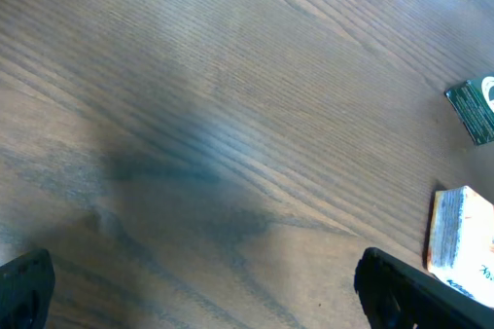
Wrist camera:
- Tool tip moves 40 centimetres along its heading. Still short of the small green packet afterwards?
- No.
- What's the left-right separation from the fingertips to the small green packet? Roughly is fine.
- Right: 27 centimetres.
